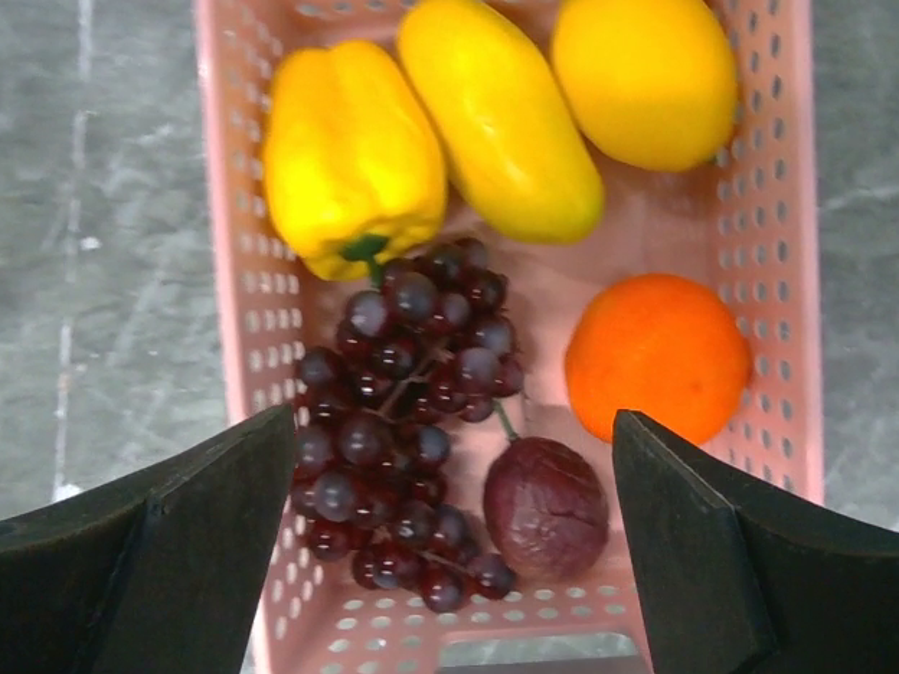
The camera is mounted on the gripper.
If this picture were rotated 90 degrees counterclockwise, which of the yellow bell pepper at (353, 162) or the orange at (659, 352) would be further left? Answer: The yellow bell pepper.
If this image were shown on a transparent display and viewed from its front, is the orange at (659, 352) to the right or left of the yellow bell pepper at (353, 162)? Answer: Right.
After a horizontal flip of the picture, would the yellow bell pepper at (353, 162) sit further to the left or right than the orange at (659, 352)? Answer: Right.
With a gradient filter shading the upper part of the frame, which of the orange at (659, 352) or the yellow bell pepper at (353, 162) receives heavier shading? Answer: The yellow bell pepper.
